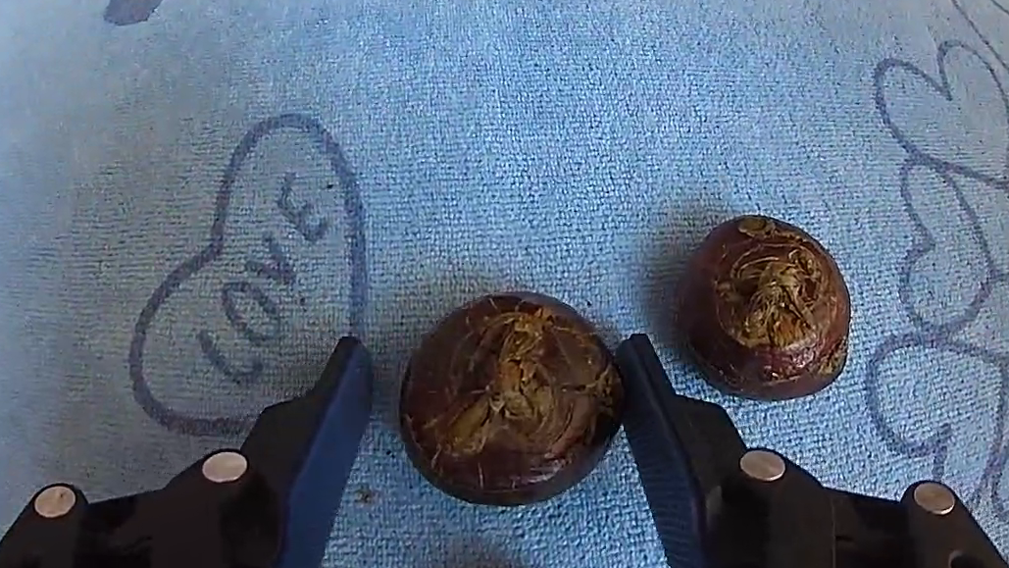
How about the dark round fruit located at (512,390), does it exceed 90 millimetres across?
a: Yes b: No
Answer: b
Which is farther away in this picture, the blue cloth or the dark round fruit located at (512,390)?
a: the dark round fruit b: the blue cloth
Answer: b
